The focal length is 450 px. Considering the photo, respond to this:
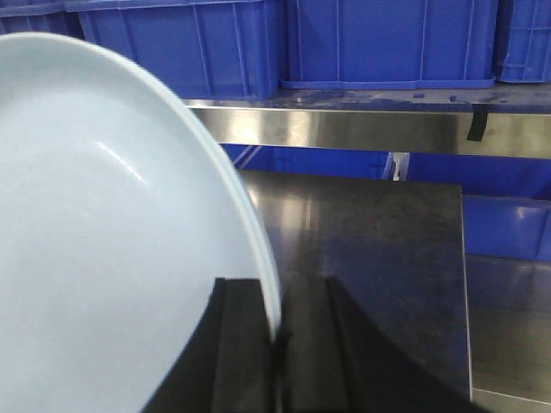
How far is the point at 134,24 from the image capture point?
0.718 metres

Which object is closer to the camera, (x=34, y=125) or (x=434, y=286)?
(x=34, y=125)

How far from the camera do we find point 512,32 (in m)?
0.657

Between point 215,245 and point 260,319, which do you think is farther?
point 215,245

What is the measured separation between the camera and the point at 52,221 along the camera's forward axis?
16.9 cm

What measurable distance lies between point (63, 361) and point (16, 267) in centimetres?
4.0

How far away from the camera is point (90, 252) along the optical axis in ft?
0.546

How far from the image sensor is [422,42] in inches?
27.22

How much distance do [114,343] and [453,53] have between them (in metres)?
0.680

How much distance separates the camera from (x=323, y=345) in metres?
0.090

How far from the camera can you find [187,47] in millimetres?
709

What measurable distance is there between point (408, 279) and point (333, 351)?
14.90 inches

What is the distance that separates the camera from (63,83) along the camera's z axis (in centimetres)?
15.8

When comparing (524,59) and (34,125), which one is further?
(524,59)

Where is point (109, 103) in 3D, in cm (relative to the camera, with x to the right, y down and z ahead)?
(-5.8, -3.6, 15.5)

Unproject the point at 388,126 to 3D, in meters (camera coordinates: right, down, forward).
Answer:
(0.150, -0.107, 0.593)

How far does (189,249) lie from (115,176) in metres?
0.039

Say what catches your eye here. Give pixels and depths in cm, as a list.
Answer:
- plate (103, 249): 16.5 cm
- shelf (346, 130): 61.6 cm
